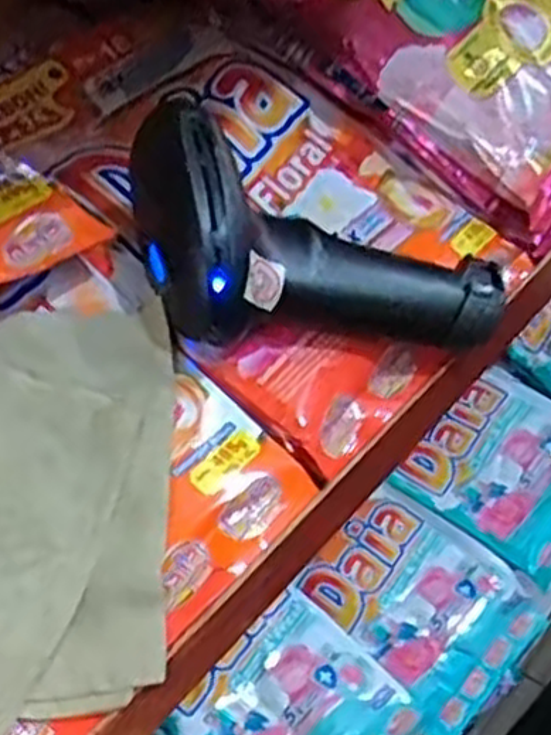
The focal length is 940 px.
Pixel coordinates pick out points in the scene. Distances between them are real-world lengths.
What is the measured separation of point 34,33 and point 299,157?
0.225 metres

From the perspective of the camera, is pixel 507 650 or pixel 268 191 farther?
pixel 507 650

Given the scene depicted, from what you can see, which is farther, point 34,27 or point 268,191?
point 34,27

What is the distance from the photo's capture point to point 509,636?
2.407 ft

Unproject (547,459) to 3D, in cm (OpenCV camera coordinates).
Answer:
(23.3, 8.0, 80.6)

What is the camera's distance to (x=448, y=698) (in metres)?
0.696

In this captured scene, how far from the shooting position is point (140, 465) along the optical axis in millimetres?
368

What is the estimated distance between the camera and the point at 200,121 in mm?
387

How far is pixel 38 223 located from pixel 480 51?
248 millimetres

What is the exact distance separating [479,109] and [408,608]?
1.328ft

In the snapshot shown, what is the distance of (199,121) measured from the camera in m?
0.387

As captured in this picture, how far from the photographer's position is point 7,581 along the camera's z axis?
1.081ft

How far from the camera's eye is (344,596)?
0.754 m

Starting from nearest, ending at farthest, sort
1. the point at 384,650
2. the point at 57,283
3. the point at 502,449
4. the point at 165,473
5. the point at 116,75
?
the point at 165,473
the point at 57,283
the point at 116,75
the point at 384,650
the point at 502,449

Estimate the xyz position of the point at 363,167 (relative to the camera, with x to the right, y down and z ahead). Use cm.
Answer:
(4.4, -9.9, 49.0)

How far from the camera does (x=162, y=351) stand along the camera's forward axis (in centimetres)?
39.3

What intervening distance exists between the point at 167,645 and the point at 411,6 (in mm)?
343

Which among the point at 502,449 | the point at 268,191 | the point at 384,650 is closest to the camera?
the point at 268,191

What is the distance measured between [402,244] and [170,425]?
159mm

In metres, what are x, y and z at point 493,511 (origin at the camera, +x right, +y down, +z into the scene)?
(0.184, 0.123, 0.786)

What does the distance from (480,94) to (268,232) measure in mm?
164

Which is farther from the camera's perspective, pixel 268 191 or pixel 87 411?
pixel 268 191

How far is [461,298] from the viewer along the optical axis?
422mm
